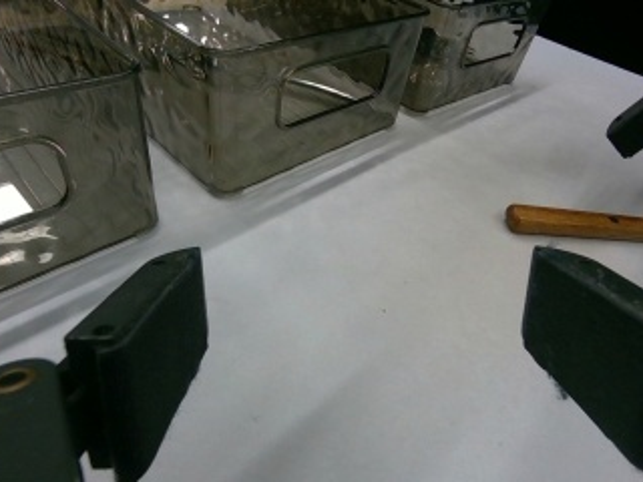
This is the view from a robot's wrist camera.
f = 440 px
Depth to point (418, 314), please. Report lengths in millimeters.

roughly 189 mm

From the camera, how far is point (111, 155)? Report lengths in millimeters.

roughly 166 mm

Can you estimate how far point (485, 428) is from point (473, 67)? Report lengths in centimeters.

roughly 27.3 cm

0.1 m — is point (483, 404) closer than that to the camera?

no

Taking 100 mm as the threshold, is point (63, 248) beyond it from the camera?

yes

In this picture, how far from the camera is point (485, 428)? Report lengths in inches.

roughly 6.1 in

